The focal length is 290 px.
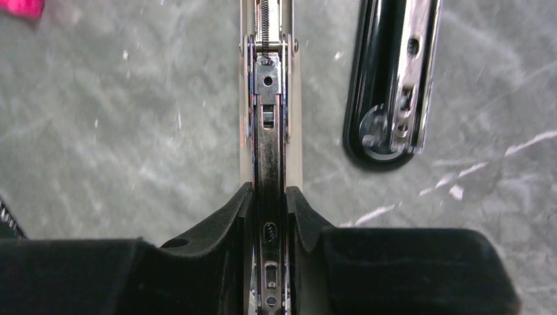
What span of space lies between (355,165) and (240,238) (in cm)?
10.1

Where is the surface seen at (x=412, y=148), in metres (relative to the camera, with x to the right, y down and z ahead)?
(0.061, -0.004, 0.134)

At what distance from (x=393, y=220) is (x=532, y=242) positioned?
3.32 inches

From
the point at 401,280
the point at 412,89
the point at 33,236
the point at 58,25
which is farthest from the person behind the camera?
the point at 33,236

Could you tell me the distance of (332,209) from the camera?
0.560ft

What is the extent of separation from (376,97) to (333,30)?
44mm

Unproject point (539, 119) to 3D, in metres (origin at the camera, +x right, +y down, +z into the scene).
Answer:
(0.143, -0.020, 0.158)

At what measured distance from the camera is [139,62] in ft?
0.533

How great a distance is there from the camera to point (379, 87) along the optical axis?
14.8cm

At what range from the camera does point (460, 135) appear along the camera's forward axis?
6.34 inches

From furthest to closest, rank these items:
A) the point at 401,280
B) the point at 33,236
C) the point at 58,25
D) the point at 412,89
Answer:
the point at 33,236
the point at 58,25
the point at 412,89
the point at 401,280

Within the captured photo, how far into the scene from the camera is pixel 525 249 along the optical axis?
16.9cm

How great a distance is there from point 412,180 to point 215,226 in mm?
124

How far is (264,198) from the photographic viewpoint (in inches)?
5.52

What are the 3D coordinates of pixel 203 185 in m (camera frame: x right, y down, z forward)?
(-0.048, 0.018, 0.172)

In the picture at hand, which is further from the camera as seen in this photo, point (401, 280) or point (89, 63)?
point (89, 63)

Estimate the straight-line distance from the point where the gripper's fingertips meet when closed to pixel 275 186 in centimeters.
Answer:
1.0

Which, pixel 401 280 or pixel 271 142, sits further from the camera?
pixel 271 142

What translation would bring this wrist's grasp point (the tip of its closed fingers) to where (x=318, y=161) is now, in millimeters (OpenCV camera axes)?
(26, -15, 17)

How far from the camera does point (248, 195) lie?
12.5 cm

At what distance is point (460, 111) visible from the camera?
0.521ft

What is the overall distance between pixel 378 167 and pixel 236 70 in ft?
0.321

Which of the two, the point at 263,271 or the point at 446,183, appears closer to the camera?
the point at 263,271

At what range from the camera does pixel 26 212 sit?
0.179 meters

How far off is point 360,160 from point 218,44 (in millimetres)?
103

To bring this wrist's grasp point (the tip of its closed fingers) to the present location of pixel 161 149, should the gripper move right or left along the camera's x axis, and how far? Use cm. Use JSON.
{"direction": "left", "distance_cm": 6.7}

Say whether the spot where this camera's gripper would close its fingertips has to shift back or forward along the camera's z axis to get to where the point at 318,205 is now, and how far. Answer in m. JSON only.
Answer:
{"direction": "forward", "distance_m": 0.021}
